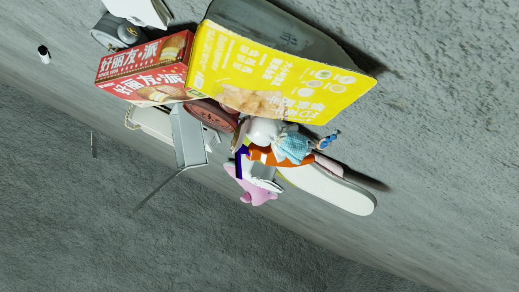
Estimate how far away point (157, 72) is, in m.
0.625
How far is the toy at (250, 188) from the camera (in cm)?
143.3
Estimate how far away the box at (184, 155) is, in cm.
94.0
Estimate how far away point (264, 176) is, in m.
0.997
